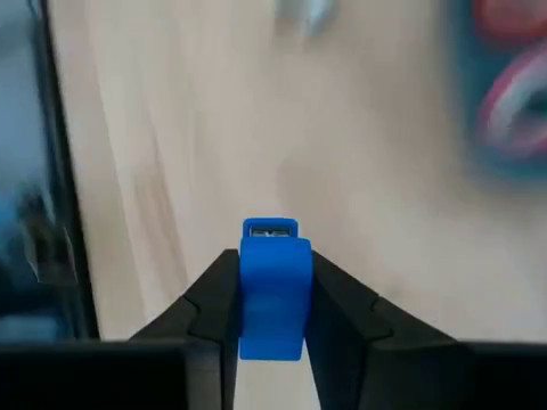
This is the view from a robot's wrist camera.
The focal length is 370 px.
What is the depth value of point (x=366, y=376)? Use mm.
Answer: 63 millimeters
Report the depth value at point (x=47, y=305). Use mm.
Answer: 310 millimeters
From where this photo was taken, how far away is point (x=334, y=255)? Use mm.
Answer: 275 millimeters
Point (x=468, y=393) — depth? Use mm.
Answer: 40 millimeters
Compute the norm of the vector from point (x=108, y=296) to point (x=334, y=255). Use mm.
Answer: 192 millimeters
